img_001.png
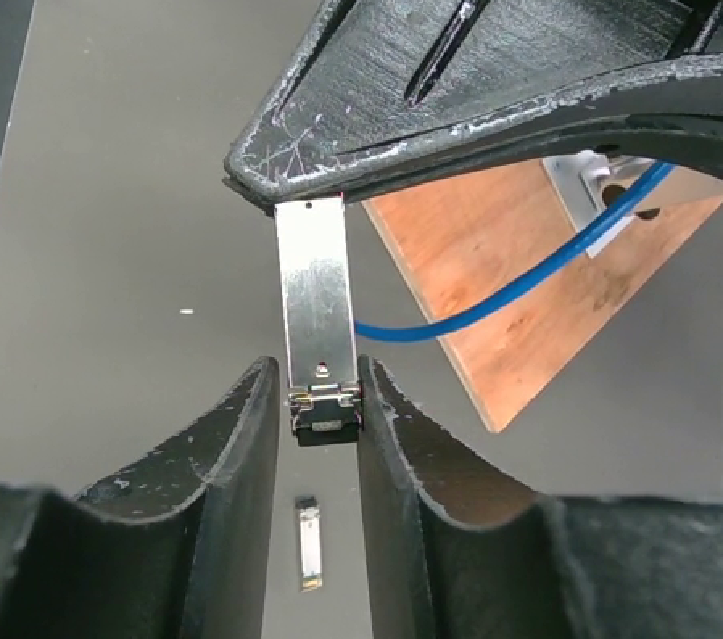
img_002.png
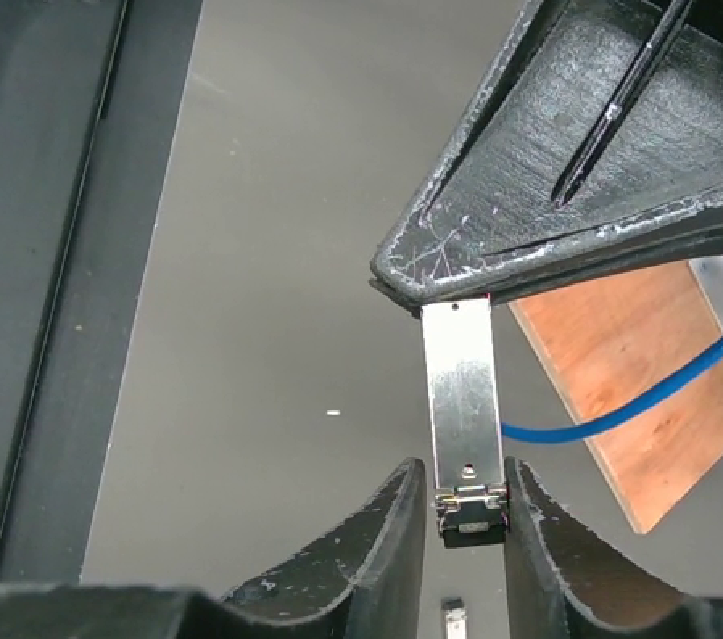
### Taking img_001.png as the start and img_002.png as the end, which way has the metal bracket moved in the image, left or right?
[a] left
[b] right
b

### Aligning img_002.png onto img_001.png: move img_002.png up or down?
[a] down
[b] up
b

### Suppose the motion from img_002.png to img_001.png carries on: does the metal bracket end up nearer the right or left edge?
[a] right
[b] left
b

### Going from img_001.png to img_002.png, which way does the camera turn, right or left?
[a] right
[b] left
b

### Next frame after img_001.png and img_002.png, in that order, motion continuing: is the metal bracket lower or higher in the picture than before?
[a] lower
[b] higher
a

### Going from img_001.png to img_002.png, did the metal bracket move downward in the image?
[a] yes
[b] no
a

